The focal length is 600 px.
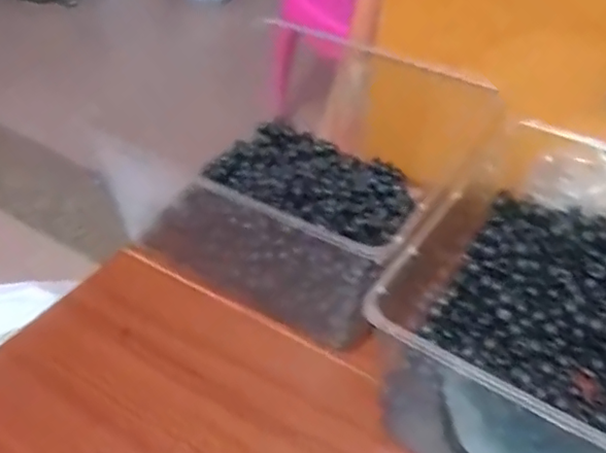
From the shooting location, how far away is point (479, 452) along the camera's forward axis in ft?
1.38

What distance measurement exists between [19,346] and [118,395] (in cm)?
9.8

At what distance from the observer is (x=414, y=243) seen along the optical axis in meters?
0.42

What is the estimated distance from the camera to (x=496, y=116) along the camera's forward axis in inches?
24.03

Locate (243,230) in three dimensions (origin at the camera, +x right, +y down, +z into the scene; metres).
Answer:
(-0.057, 0.003, 0.573)

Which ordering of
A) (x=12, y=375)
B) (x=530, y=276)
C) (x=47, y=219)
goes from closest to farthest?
(x=12, y=375) → (x=530, y=276) → (x=47, y=219)

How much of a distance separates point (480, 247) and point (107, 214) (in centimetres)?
118.8

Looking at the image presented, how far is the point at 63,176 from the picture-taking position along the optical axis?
4.756 ft

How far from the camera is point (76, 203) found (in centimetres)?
148.9

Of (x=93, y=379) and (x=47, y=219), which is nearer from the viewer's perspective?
(x=93, y=379)

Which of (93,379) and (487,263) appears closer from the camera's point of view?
(93,379)

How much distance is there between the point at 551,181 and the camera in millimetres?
618

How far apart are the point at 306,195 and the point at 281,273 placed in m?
0.10

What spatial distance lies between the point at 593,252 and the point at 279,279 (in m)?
0.28

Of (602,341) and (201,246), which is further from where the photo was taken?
(201,246)

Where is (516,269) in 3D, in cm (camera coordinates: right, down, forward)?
(18.9, 3.8, 53.0)

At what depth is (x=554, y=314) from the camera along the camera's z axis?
1.699ft

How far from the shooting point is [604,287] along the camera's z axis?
522 mm

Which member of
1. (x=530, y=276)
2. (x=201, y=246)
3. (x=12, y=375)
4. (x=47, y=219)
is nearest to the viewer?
(x=12, y=375)

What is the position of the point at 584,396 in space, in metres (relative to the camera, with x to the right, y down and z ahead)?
(0.228, 0.138, 0.486)

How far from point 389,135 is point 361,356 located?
284 millimetres

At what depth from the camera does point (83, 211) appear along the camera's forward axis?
4.939 feet

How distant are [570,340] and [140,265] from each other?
397 millimetres
